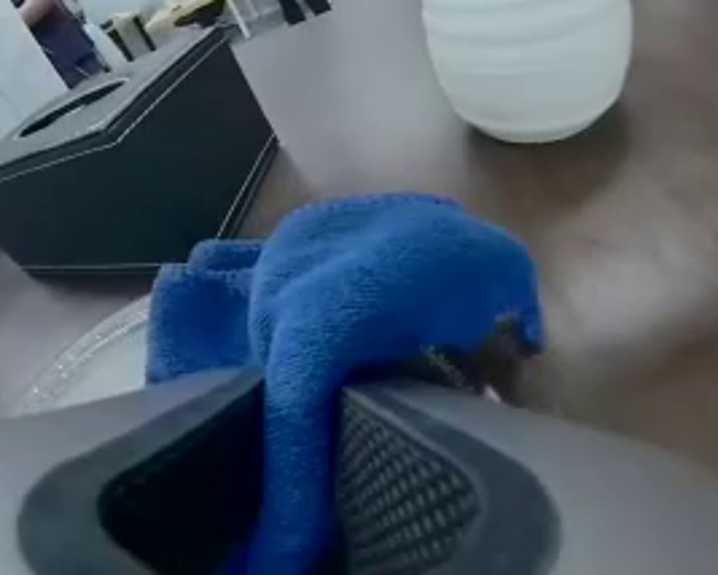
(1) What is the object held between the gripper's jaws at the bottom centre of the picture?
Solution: It is a piece of cloth, like a small towel.
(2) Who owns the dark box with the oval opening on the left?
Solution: I can't tell from the photo who owns the box.
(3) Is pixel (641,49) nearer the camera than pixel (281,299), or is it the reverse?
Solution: pixel (281,299)
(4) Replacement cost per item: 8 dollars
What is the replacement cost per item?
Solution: 8 dollars
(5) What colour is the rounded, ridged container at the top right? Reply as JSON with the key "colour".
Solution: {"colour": "white"}
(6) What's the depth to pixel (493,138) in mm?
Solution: 207
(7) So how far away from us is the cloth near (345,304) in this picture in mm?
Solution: 103
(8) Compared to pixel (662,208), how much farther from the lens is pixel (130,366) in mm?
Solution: 27
